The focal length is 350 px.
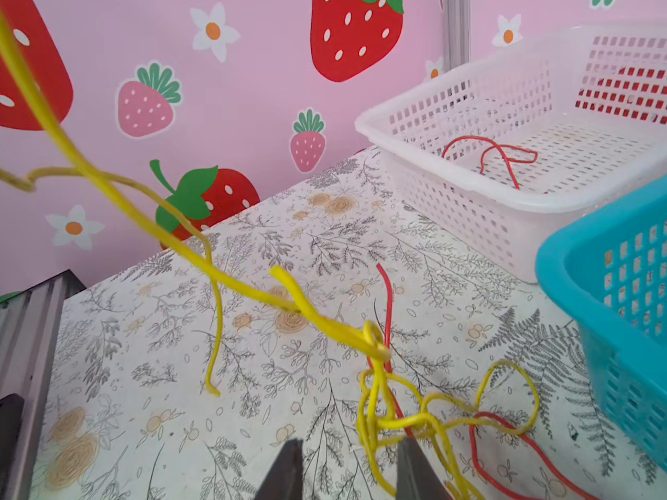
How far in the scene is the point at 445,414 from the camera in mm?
230

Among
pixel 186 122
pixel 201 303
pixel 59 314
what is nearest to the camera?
pixel 201 303

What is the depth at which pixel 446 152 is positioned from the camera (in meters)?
0.44

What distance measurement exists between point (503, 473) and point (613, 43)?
1.578 feet

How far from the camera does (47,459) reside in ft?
0.96

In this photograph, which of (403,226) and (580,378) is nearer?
(580,378)

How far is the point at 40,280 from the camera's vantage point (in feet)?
1.69

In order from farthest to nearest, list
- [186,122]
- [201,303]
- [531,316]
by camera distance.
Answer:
1. [186,122]
2. [201,303]
3. [531,316]

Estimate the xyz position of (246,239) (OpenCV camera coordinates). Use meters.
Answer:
(-0.113, -0.013, 0.469)

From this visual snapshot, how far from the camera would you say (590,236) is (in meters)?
0.17

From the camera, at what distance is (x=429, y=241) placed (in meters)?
0.37

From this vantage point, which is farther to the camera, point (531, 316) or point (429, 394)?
point (531, 316)

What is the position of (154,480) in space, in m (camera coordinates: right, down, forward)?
(-0.126, 0.153, 0.253)

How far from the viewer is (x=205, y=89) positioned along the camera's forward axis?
0.51 m

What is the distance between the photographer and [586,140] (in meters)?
0.42

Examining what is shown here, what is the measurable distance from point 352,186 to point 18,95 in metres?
0.40

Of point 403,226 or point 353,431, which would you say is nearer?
point 353,431

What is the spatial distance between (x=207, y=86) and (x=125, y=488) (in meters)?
0.45

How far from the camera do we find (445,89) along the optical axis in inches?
16.42

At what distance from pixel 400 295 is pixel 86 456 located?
0.28m

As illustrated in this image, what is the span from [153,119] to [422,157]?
0.39 m

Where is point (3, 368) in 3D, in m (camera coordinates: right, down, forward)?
(-0.354, 0.120, 0.395)

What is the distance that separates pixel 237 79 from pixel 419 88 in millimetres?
266
